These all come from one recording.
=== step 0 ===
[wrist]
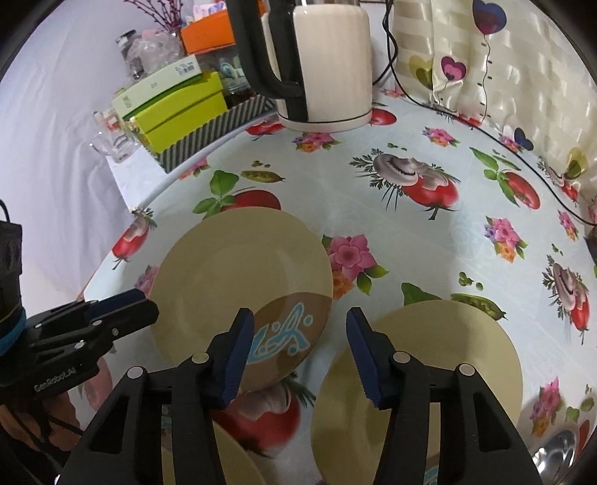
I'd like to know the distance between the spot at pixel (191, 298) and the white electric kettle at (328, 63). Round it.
The spot at pixel (191, 298) and the white electric kettle at (328, 63) sit about 28 cm from each other.
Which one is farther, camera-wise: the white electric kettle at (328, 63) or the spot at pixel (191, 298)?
Comparing the spot at pixel (191, 298) and the white electric kettle at (328, 63), the more distant object is the white electric kettle at (328, 63).
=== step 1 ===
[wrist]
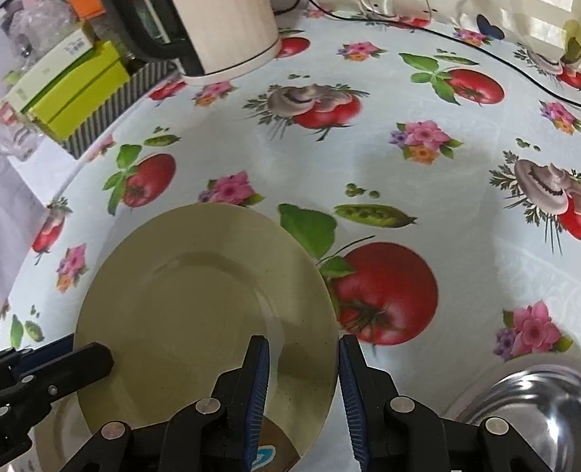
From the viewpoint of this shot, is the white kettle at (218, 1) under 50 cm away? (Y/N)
Y
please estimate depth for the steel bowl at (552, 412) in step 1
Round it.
The camera sees the steel bowl at (552, 412) in step 1 at a depth of 11 cm.
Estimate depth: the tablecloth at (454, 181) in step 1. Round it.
The range from the camera to the tablecloth at (454, 181) in step 1 is 21 cm.
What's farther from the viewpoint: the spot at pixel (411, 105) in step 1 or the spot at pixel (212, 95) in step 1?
For the spot at pixel (411, 105) in step 1 versus the spot at pixel (212, 95) in step 1, the deeper object is the spot at pixel (212, 95) in step 1.
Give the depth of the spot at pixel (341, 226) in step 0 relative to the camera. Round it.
The depth of the spot at pixel (341, 226) in step 0 is 19 cm.
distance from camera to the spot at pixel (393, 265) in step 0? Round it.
The range from the camera to the spot at pixel (393, 265) in step 0 is 16 cm.
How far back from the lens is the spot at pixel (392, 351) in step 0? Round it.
The camera is separated from the spot at pixel (392, 351) in step 0 by 8 cm.
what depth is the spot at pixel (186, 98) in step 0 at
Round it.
The distance between the lens and the spot at pixel (186, 98) in step 0 is 26 cm.
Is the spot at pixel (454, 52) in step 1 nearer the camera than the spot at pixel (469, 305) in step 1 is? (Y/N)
N
